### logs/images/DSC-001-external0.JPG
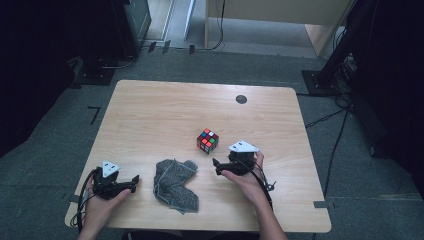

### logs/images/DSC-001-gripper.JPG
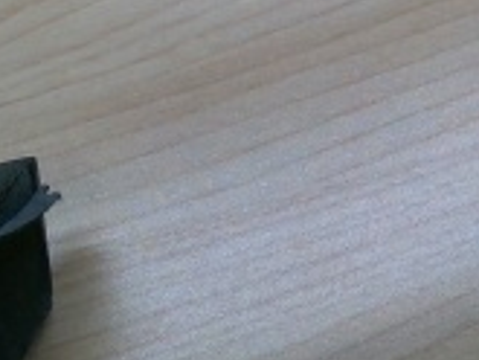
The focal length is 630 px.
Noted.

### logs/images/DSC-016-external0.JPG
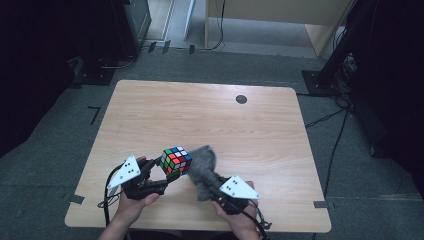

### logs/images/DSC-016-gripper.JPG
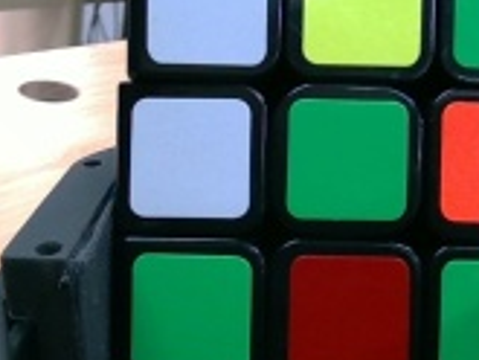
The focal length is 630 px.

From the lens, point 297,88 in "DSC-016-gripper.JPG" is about 86 mm away.
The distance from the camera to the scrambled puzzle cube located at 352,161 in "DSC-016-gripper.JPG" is 85 mm.
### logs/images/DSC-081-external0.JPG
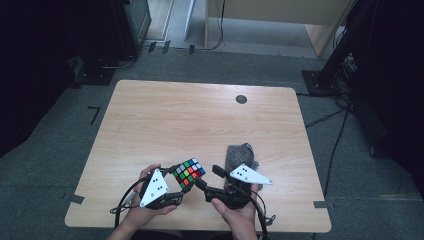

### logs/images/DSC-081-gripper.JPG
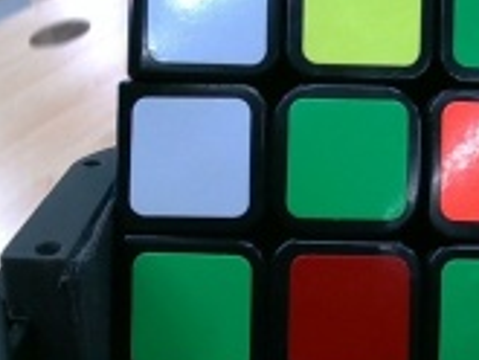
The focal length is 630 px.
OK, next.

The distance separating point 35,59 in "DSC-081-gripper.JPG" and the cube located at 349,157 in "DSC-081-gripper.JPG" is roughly 431 mm.
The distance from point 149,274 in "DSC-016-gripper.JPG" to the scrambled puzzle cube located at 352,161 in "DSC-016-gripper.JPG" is 32 mm.
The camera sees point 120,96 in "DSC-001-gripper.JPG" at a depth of 118 mm.
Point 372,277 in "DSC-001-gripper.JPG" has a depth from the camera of 101 mm.
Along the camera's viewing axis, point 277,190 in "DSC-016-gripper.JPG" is 86 mm out.
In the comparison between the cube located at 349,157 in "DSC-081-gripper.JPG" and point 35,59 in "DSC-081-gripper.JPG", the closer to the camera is the cube located at 349,157 in "DSC-081-gripper.JPG".
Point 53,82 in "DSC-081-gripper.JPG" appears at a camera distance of 435 mm.
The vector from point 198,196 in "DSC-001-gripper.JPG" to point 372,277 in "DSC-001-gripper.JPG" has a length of 32 mm.
